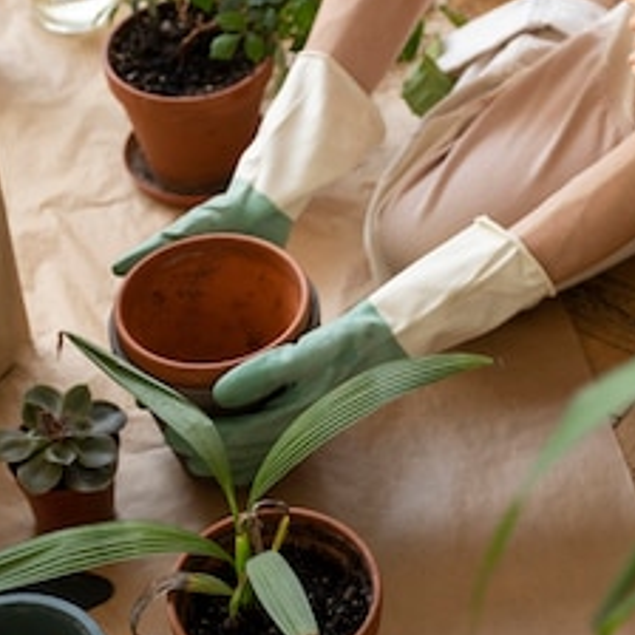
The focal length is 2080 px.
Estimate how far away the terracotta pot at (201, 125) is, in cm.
195.2
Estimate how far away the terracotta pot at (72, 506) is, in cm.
163.8
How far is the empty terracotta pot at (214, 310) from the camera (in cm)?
173.5
